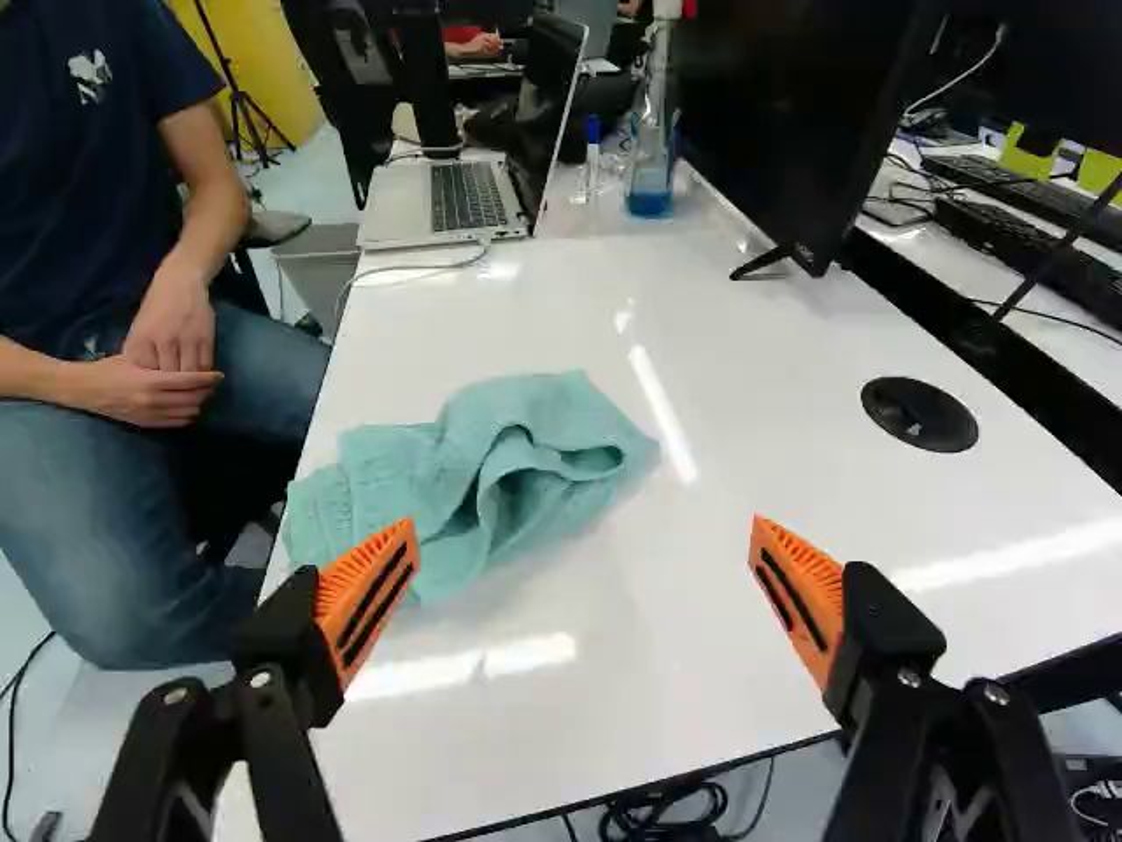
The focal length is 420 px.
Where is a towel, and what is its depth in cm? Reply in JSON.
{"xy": [523, 456], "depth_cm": 23.4}
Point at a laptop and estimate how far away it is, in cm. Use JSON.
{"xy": [433, 202], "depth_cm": 61.9}
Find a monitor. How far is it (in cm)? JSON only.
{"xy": [793, 86], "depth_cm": 40.7}
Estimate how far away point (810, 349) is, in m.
0.410
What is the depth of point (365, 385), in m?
0.371
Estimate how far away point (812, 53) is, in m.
0.375
